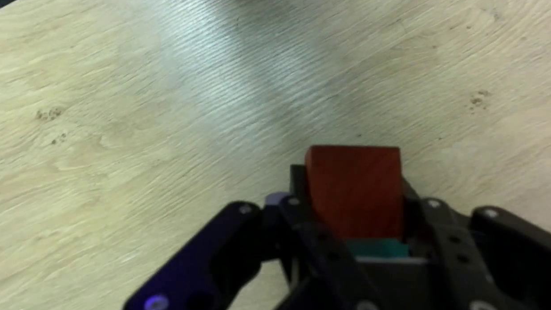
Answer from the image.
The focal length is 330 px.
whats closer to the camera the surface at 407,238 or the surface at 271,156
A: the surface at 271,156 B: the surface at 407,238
B
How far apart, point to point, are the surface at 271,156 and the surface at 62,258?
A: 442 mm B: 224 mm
B
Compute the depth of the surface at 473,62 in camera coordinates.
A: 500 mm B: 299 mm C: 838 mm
B
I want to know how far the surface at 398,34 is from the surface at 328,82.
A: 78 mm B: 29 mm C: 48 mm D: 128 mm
A
